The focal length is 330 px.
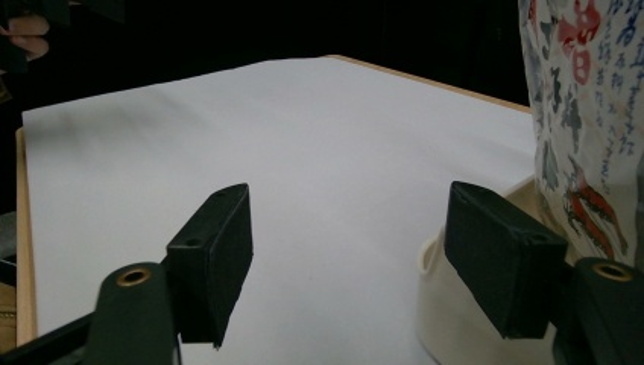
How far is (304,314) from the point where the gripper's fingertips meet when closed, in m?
0.10

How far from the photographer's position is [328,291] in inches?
7.91

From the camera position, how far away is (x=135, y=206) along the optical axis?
10.80 inches

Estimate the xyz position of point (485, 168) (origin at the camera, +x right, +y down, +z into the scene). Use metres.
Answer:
(0.154, -0.014, 0.311)

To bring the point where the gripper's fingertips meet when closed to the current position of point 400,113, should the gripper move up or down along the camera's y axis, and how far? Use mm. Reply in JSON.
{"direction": "up", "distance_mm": 95}

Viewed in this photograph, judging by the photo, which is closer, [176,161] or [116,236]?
[116,236]

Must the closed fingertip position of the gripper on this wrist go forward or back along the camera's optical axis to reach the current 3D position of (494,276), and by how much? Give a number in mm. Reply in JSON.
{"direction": "back", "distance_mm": 37}

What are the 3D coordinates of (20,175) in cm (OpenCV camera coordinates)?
(-30.4, -0.7, 33.1)

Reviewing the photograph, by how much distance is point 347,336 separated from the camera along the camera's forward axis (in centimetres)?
17.6

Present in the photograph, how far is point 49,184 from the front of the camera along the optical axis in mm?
305

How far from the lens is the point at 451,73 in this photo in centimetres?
157.7

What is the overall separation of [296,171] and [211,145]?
0.366 feet

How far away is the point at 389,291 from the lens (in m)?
0.20

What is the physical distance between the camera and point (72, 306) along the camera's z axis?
196mm

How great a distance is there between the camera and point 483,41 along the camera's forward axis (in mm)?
1436

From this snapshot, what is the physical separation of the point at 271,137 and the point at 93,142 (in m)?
0.20

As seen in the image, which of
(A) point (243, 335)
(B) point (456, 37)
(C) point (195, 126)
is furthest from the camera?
(B) point (456, 37)

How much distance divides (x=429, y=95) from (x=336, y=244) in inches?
12.83

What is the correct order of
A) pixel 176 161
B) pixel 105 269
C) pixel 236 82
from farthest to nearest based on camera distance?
1. pixel 236 82
2. pixel 176 161
3. pixel 105 269

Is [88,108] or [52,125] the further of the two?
[88,108]

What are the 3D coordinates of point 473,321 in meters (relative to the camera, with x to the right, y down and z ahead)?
(0.057, 0.052, 0.123)

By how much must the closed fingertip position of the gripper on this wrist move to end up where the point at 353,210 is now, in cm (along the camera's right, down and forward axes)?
(1.6, 1.6, 15.1)

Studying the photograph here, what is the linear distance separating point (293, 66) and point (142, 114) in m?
0.28

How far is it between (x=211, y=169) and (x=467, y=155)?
0.829 feet

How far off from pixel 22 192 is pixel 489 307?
15.45 inches

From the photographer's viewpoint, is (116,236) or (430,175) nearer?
(116,236)

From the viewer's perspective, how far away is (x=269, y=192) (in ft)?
0.94
